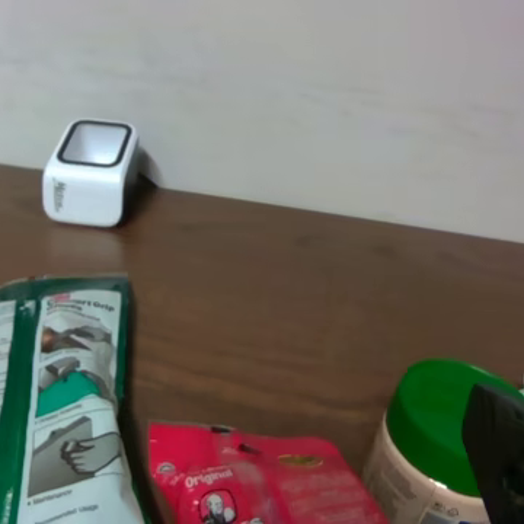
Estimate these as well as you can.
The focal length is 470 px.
The end effector points straight at the red pouch after shifting 0.4 inches right and 4.8 inches down.
Measured at the fingertips, my distance to the packet at pixel [35, 342] is 9.9 inches.
Only counting the approach direction, the red pouch is forward of the fingertip plane by 3.7 inches.
